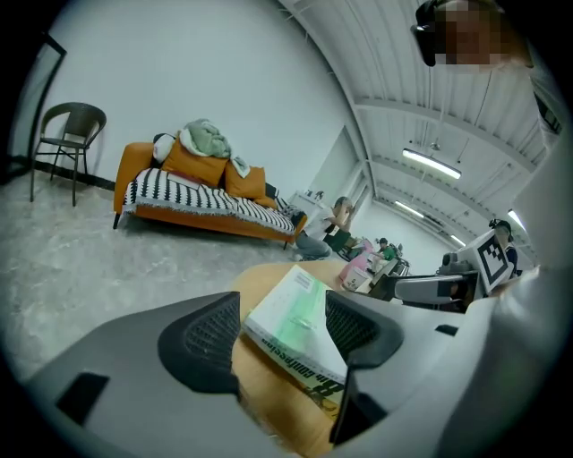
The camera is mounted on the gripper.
1. Okay, the point at [324, 278] versus the point at [306, 153]: which one's closer to the camera? Reply in plain English.
Depth-wise, of the point at [324, 278] and the point at [306, 153], the nearer is the point at [324, 278].
2. From where the camera is, is the point at [397, 292] the more distant one compared to the point at [285, 166]?
Nope
3. How far is the point at [321, 234] from where the picture was taken? Reply in plain English.
The point at [321, 234] has a depth from the camera of 1.70 metres.
4. Need to know the nearer one: the point at [358, 218] or the point at [358, 129]. Reply in plain English.
Between the point at [358, 218] and the point at [358, 129], the one more in the foreground is the point at [358, 129].
5. distance from the point at [285, 166] to the point at [306, 153]? Reply in plain English.
A string stretched from the point at [285, 166] to the point at [306, 153] would measure 0.47 metres.
